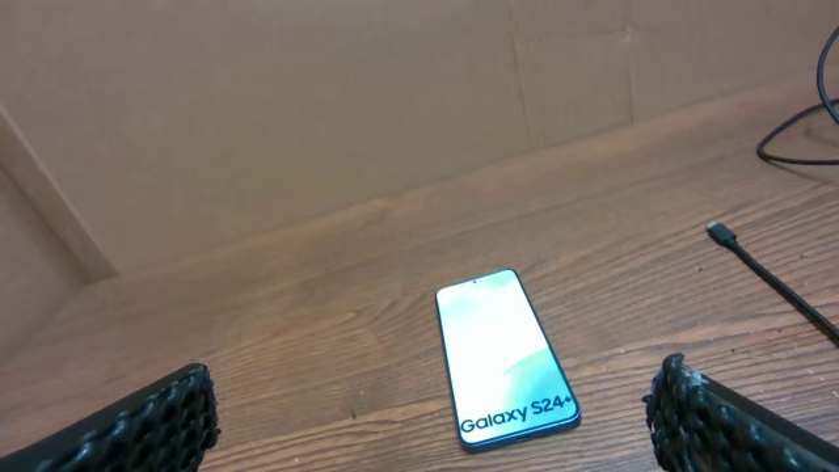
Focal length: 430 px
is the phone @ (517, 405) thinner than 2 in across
nope
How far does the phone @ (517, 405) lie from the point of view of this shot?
around 10.4 in
